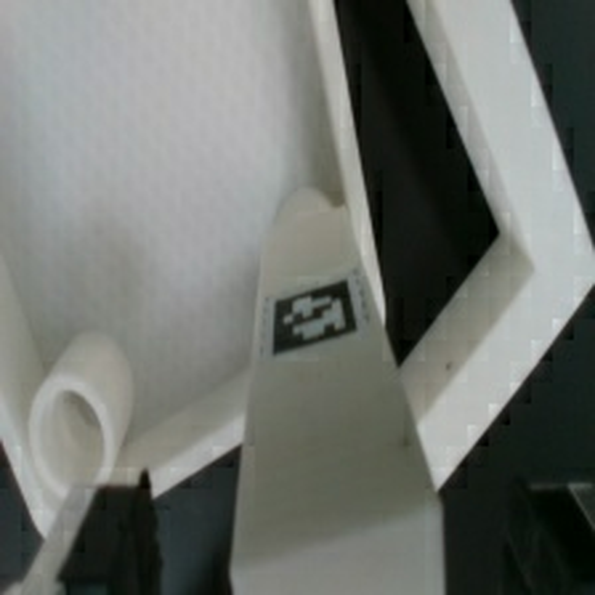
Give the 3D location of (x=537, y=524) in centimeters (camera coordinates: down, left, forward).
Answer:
(2.4, -4.3, 7.7)

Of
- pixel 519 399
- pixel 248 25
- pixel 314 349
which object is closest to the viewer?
pixel 314 349

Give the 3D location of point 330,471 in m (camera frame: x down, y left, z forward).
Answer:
(0.017, -0.005, 0.070)

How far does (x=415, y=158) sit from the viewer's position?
0.183m

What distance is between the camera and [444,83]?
170mm

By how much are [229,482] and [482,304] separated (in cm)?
12.7

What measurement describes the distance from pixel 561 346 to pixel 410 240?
3.25 inches

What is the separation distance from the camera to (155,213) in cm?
17.8

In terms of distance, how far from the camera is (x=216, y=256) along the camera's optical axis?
18.3 centimetres

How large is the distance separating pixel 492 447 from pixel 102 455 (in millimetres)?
187

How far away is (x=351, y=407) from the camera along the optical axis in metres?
0.079

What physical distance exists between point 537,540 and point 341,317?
4.8cm

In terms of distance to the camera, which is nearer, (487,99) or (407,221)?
(487,99)

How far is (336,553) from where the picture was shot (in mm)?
63

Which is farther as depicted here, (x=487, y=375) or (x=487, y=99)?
(x=487, y=375)

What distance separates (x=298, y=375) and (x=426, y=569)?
0.035 metres

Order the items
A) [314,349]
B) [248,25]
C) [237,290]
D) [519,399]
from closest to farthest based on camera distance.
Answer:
[314,349], [248,25], [237,290], [519,399]

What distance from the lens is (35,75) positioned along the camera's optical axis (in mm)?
165

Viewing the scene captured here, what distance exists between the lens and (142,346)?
0.622ft

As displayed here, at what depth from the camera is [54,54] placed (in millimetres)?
164

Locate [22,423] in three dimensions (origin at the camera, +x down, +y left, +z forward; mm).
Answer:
(31, 117, 176)

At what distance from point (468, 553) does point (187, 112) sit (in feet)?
0.620

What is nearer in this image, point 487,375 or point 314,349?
point 314,349
